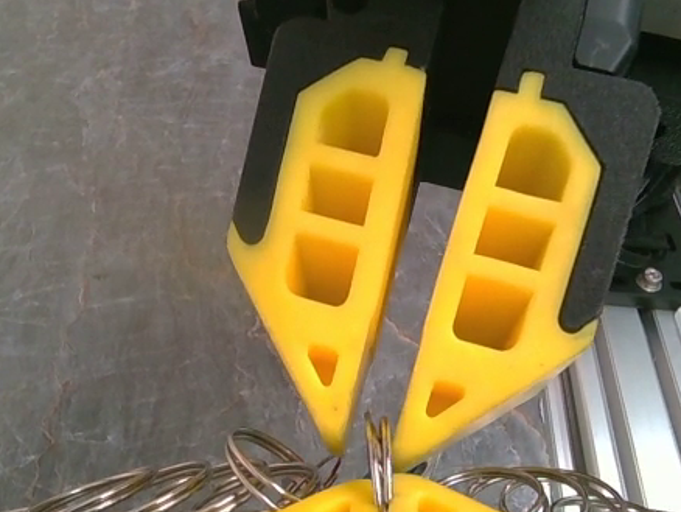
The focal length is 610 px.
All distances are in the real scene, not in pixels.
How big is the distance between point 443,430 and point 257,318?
229 millimetres

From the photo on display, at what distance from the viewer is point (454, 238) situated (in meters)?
0.09

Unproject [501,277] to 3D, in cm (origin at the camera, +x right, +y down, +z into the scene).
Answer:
(2.5, 0.3, 9.2)

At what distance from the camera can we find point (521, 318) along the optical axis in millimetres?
95

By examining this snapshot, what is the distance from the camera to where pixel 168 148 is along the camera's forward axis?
1.351 feet

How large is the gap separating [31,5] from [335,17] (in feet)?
1.79

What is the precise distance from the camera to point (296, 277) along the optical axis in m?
0.10

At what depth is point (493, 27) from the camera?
111mm

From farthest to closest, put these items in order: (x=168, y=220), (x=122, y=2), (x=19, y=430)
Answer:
(x=122, y=2) > (x=168, y=220) > (x=19, y=430)

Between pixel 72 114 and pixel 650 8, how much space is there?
16.12 inches

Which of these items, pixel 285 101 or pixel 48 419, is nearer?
pixel 285 101

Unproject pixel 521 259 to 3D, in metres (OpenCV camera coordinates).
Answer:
(0.030, 0.001, 0.100)

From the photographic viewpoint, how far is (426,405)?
0.09 meters

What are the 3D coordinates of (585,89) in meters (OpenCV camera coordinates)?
(0.038, -0.026, 0.094)

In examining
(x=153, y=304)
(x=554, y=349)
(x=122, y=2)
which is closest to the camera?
(x=554, y=349)

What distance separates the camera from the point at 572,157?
0.305 feet

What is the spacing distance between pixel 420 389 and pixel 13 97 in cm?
45.1

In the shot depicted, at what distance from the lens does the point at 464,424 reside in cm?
9.1

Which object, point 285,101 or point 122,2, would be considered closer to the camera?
point 285,101

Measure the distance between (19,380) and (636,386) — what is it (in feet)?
0.96

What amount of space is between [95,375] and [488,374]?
0.794 feet

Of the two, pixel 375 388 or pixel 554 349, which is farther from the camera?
pixel 375 388

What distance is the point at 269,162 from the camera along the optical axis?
0.329 feet
